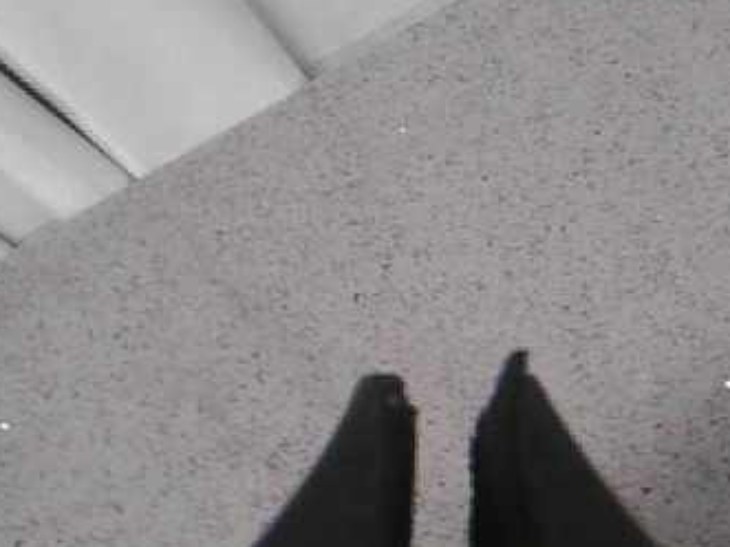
distance camera the surface at x=95, y=276 Answer: approx. 56.1 centimetres
checking depth order, the surface at x=296, y=69 or the surface at x=682, y=135 nearer the camera? Answer: the surface at x=682, y=135
So how far away from us is the surface at x=470, y=137 in this picture? Answer: approx. 51.7 centimetres
Could you work out the distance between the surface at x=296, y=69 and the surface at x=371, y=5? Answer: approx. 5.2 centimetres
which one closer to camera, the surface at x=371, y=5 or the surface at x=521, y=294? Answer: the surface at x=521, y=294
Say how far the surface at x=95, y=276 is from the surface at x=521, y=294. Answer: approx. 22.1 centimetres
How far would I have to move to get from the surface at x=645, y=111 to the surface at x=682, y=135 in a straight line? Answer: approx. 2.3 centimetres
How far off is the surface at x=645, y=111 from whoever took this picture? Answer: approx. 48.8 centimetres
